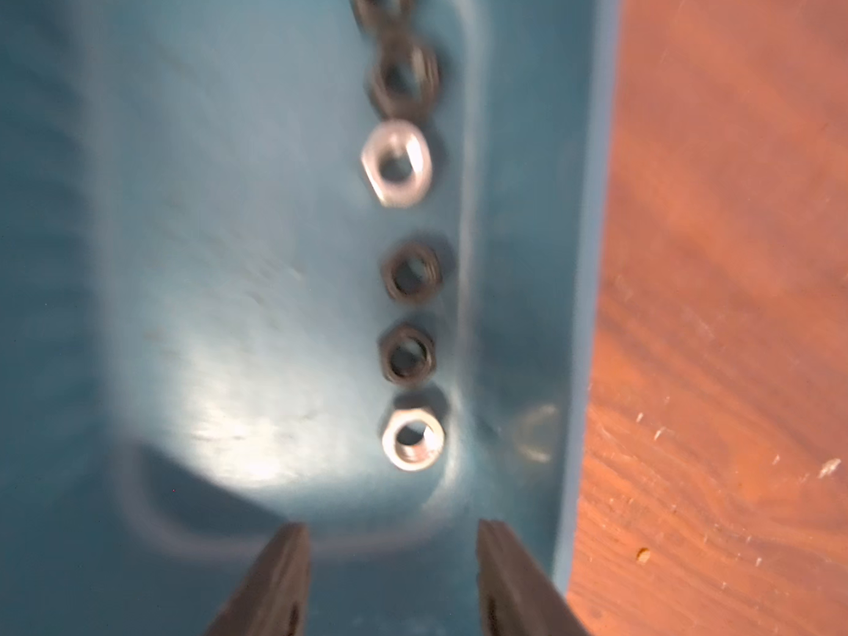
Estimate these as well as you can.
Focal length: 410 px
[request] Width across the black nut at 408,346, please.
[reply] 2.2 cm
